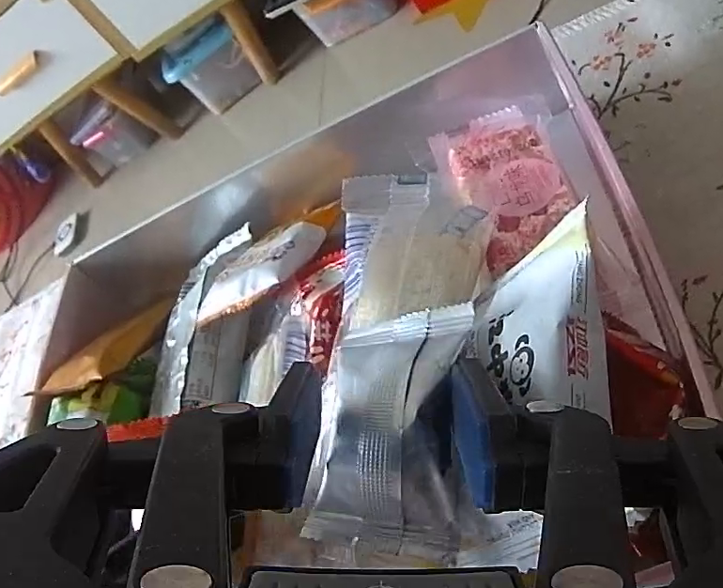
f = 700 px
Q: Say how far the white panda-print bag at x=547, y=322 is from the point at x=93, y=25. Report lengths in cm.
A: distance from the white panda-print bag at x=547, y=322 to the point at x=93, y=25 is roughly 105.0 centimetres
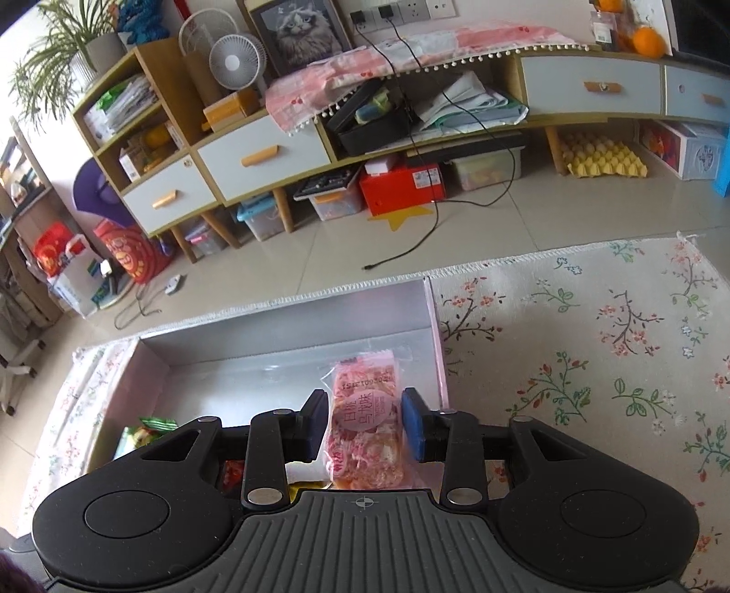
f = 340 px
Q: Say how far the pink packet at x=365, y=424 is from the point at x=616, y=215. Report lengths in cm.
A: distance from the pink packet at x=365, y=424 to the point at x=616, y=215 is roughly 87.8 centimetres
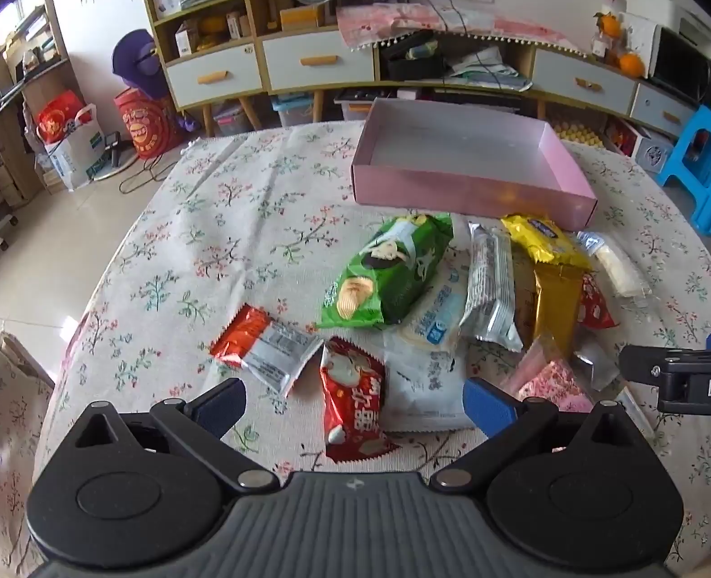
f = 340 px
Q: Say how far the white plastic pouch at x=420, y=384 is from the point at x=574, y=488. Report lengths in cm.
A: distance from the white plastic pouch at x=420, y=384 to the point at x=574, y=488 is roughly 14.8 centimetres
